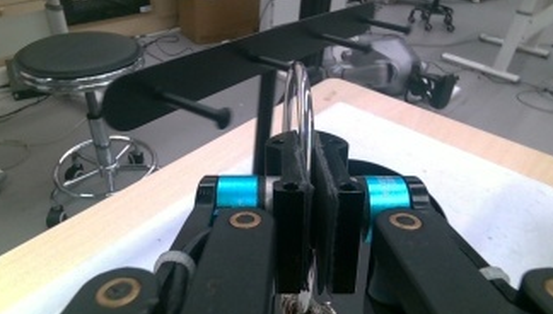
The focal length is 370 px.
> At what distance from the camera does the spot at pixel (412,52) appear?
192.3 centimeters
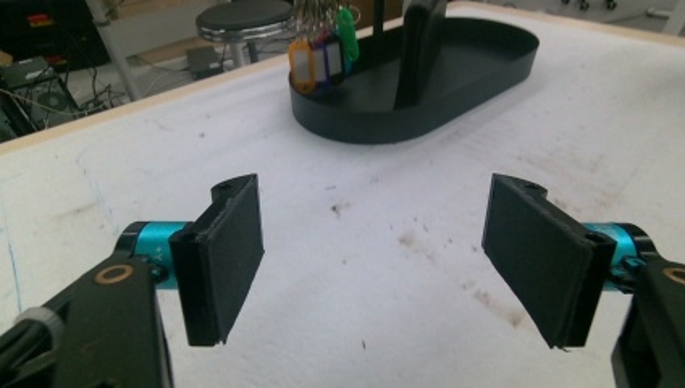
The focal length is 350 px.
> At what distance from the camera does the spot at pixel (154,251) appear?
8.0 centimeters
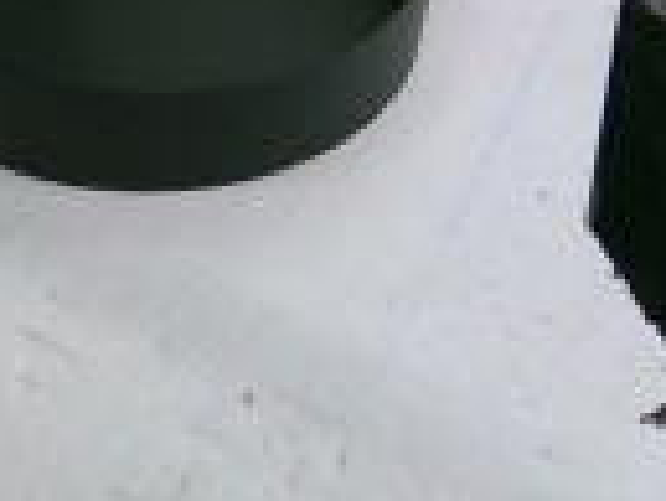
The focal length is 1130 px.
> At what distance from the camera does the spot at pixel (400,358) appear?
22.9 centimeters
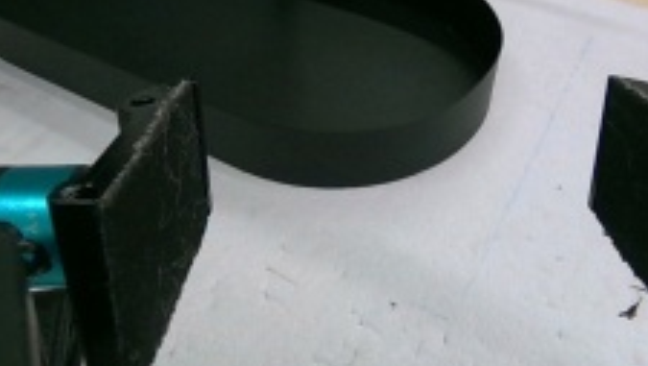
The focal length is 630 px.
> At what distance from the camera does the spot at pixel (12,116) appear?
28.7 centimeters
